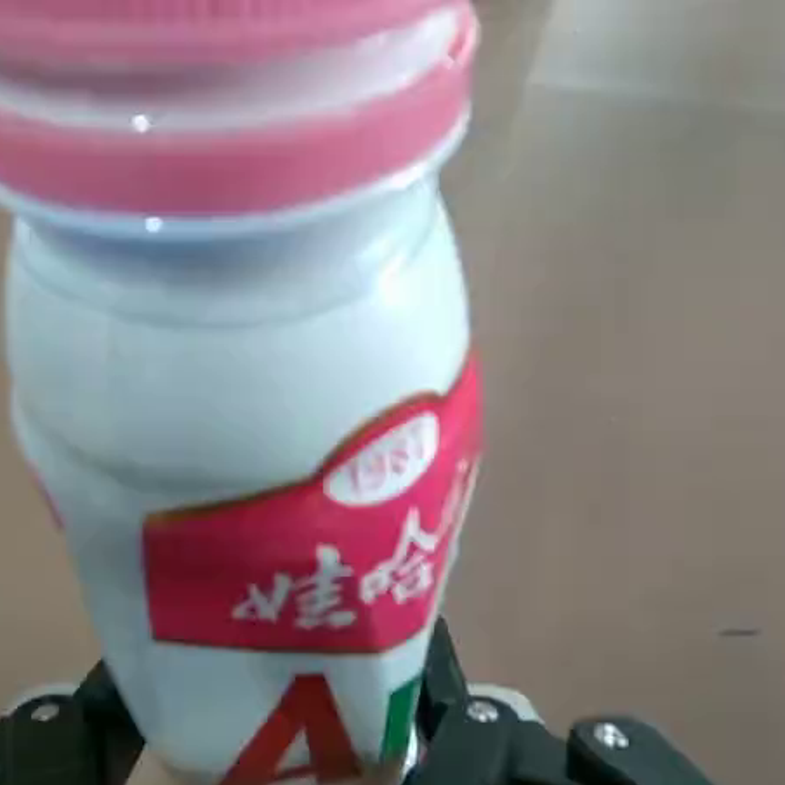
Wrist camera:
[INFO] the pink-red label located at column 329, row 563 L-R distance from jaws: 0.010 metres right.
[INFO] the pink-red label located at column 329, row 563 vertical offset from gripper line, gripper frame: 0.048 metres up.
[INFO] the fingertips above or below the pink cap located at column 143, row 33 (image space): Below.
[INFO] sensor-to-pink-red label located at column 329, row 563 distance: 0.066 metres.
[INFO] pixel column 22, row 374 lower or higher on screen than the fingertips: Higher.
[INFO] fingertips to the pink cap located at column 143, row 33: 0.136 metres.
